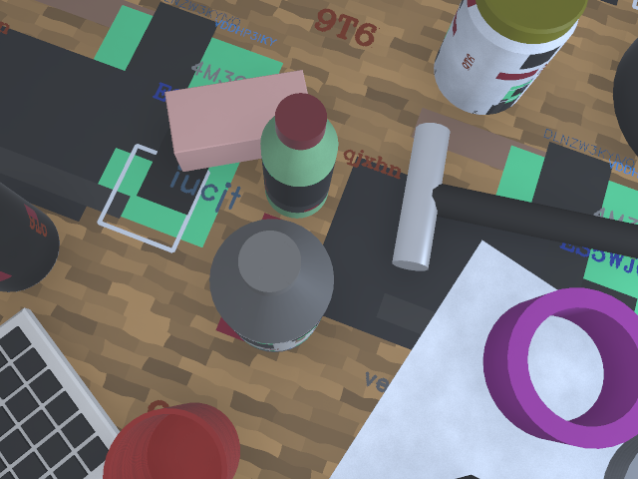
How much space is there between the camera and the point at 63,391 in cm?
38.8

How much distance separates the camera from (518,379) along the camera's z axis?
1.234 feet

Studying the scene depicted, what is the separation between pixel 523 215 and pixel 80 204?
0.334 m

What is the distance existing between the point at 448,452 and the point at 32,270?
0.317 m

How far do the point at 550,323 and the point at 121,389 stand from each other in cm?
31.8

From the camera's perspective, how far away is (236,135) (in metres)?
0.416

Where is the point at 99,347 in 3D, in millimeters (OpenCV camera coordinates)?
(-159, 78, 412)

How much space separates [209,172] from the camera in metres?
0.449

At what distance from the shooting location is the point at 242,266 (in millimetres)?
272

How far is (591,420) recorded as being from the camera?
15.62 inches

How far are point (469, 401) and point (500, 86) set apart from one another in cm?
22.9

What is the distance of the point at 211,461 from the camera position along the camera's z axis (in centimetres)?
39.5

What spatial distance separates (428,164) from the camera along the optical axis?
17.03 inches

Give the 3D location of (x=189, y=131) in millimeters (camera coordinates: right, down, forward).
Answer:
(-94, -78, 415)

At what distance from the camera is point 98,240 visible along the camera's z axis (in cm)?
43.1

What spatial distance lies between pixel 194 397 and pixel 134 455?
61 millimetres

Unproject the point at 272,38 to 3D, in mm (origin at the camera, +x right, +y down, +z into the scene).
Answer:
(-39, -168, 480)
